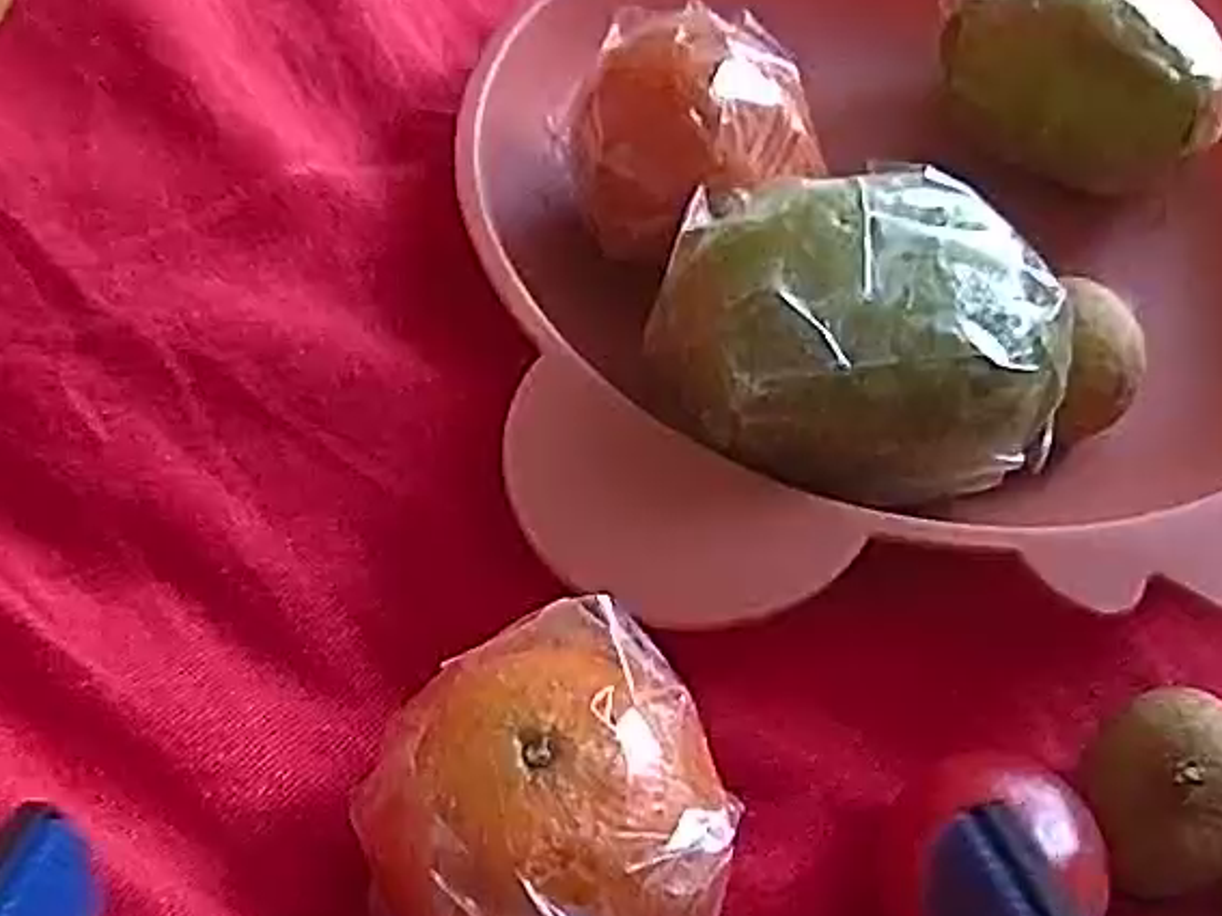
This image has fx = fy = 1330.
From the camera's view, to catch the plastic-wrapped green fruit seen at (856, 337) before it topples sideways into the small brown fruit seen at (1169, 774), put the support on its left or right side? Right
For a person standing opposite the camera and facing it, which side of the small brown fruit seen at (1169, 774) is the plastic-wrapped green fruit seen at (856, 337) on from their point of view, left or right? Right
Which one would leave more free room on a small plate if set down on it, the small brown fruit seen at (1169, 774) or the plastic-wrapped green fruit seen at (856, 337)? The small brown fruit
